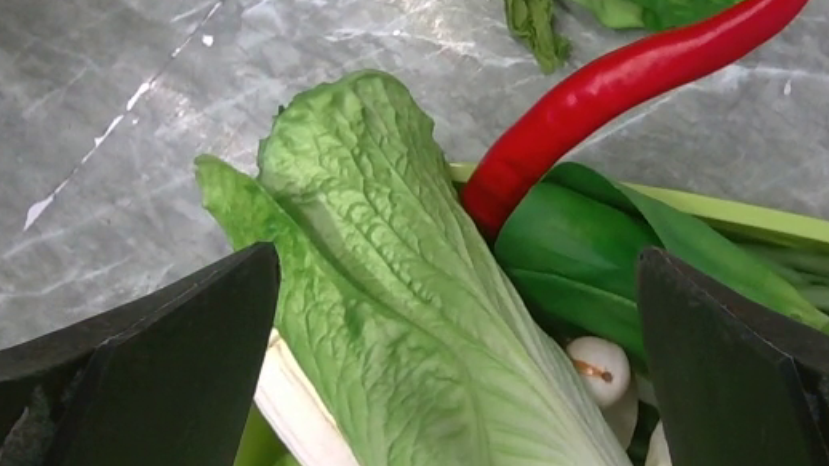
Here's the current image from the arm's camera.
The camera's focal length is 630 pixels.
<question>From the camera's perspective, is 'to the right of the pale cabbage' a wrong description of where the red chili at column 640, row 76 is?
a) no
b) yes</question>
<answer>a) no</answer>
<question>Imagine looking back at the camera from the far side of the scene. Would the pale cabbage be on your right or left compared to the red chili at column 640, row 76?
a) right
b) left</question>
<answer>a) right</answer>
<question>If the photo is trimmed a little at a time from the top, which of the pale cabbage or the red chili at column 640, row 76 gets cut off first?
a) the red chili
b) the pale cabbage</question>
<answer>a) the red chili</answer>
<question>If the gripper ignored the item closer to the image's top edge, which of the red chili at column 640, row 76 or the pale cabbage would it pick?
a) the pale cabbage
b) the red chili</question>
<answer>a) the pale cabbage</answer>
